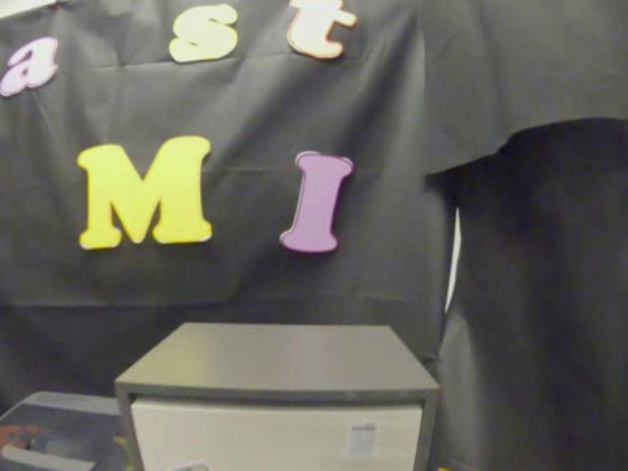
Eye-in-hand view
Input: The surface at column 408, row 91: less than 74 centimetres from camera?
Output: nope
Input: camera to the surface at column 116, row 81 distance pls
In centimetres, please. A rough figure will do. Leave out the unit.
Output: 101
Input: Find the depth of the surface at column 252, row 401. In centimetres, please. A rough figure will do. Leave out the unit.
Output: 41
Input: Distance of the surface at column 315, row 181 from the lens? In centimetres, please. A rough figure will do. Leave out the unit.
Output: 107
